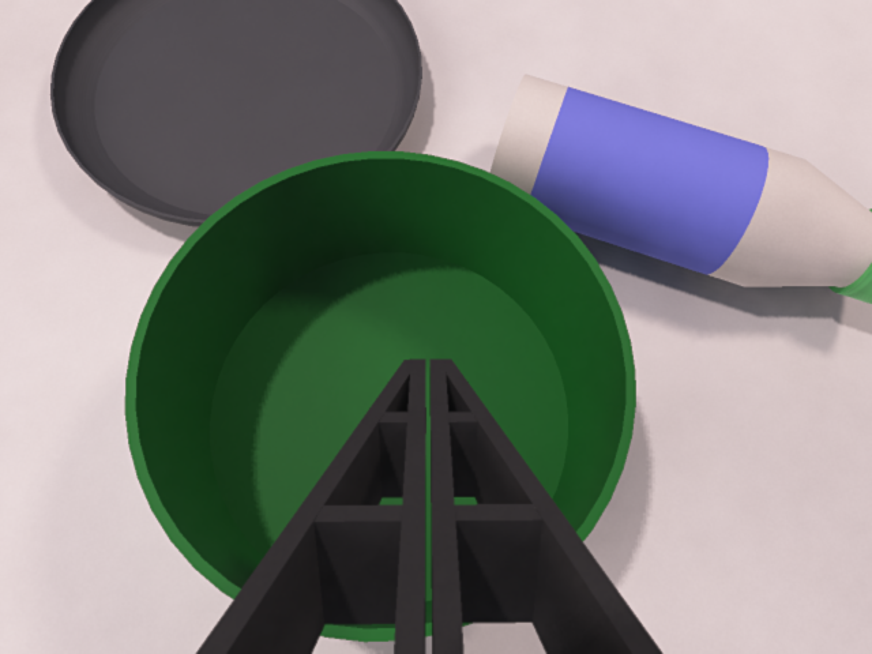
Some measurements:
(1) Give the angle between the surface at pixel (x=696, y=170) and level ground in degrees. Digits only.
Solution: 17
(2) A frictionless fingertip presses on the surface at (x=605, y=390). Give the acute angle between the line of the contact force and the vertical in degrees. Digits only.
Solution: 89
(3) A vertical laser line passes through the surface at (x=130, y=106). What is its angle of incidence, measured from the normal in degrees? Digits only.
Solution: 0
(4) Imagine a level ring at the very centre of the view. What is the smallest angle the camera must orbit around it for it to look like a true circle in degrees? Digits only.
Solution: 21
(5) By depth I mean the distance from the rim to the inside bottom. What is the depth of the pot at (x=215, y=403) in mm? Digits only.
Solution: 53
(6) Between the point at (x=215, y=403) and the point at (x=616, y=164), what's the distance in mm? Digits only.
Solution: 148
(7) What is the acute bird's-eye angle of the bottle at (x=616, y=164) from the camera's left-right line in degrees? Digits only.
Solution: 20
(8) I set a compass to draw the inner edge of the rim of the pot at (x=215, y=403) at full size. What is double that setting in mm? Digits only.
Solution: 118
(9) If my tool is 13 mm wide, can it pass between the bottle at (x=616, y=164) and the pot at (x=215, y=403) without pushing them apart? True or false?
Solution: true
